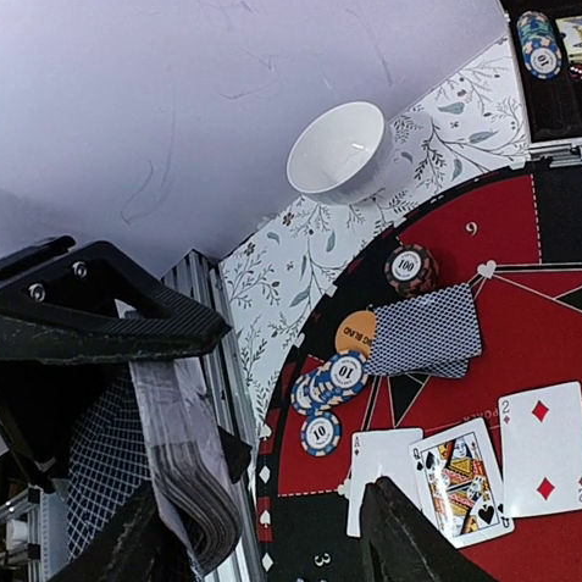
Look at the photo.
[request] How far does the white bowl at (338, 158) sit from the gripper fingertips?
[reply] 395mm
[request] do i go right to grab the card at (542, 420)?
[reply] Yes
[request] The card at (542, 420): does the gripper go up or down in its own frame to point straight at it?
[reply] Down
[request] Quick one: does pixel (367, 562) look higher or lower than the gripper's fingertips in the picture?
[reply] Lower
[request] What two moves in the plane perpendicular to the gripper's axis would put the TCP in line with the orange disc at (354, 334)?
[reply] 82mm to the right / 103mm down
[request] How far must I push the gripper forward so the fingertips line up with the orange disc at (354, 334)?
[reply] 243mm
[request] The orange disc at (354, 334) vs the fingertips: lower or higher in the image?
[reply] Higher
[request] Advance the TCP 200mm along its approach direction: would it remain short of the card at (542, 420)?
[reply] No
